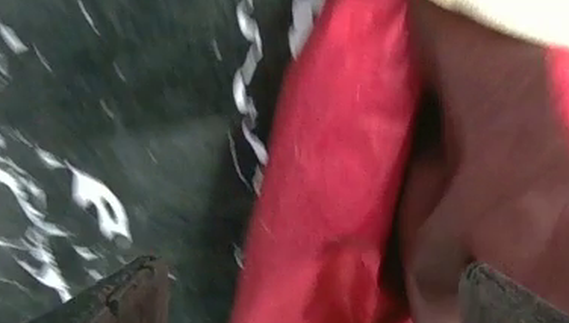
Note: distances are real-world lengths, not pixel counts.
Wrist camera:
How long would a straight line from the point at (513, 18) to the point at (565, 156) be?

3.6cm

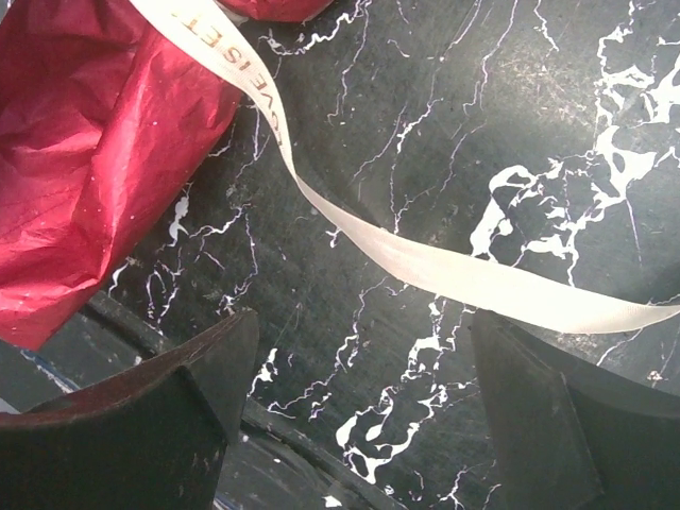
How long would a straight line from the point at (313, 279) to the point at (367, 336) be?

4.6cm

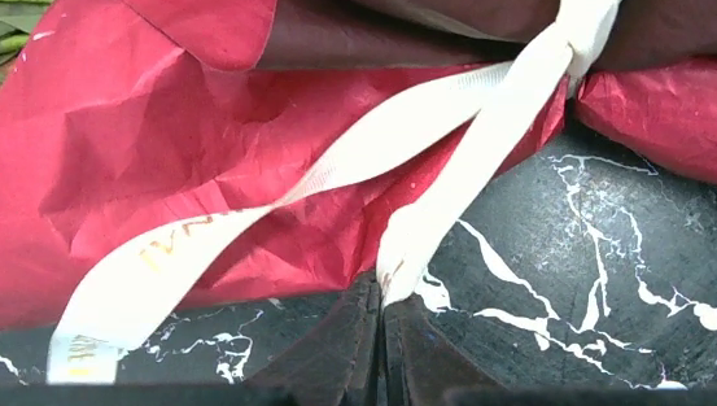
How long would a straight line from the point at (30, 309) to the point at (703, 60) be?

19.2cm

